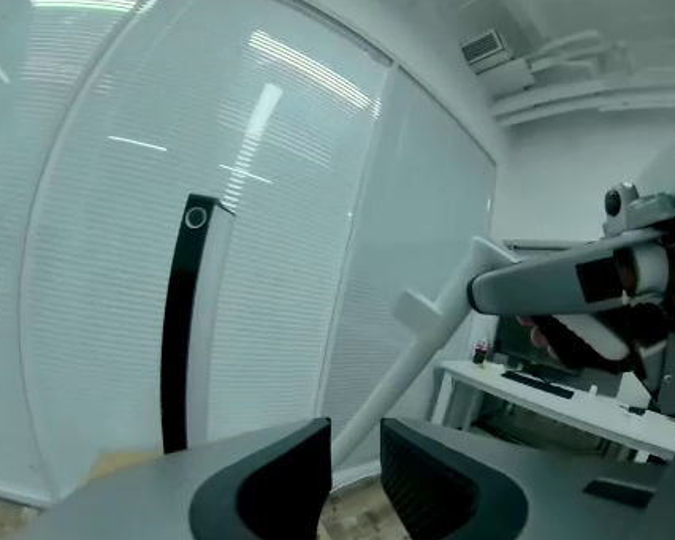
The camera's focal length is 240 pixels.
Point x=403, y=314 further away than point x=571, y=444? Nope
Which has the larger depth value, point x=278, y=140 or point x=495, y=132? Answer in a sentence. Between point x=278, y=140 and point x=495, y=132, the greater distance from the camera belongs to point x=495, y=132.
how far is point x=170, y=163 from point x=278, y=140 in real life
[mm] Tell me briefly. The estimated distance from point x=170, y=163 to point x=278, y=140 is 386 mm.
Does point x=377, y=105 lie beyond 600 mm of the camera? Yep
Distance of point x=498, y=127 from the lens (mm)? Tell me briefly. Measured from the camera, point x=498, y=127 is 1716 mm away.
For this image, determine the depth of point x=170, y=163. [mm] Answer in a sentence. As far as I can tell, point x=170, y=163 is 695 mm from the camera.
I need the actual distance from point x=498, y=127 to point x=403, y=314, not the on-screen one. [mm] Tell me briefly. Point x=498, y=127 and point x=403, y=314 sit about 2446 mm from each other.
